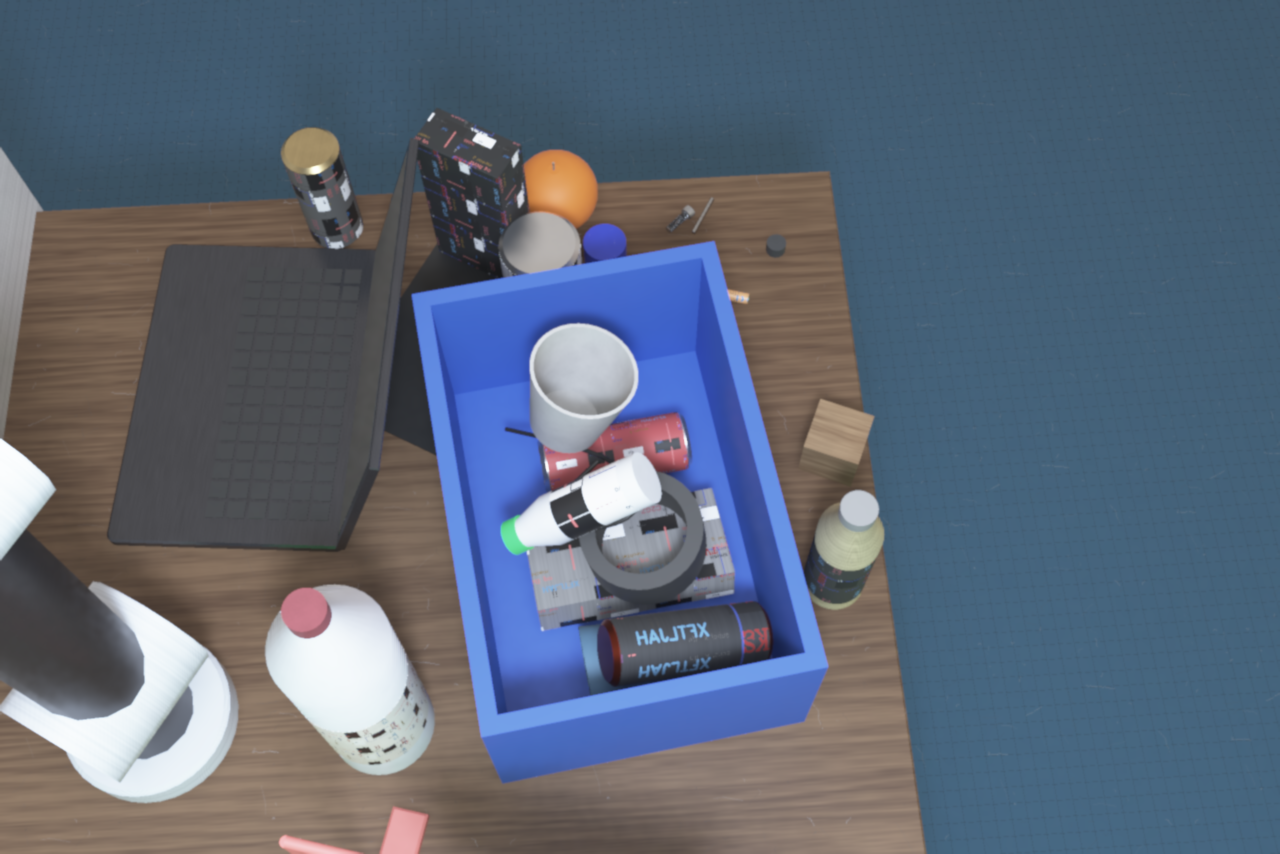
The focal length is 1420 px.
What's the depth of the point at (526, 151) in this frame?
I'd say 2.41 meters.
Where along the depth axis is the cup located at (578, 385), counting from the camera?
About 1.23 meters.
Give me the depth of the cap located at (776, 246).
Somewhere near 1.39 meters.
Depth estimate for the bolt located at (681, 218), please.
Approximately 1.41 meters.
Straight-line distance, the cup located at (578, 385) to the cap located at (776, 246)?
They're about 0.29 meters apart.
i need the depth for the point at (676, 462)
It's 1.26 meters away.
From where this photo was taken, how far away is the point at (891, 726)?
Approximately 1.20 meters.
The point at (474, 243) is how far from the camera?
Depth: 1.35 meters.
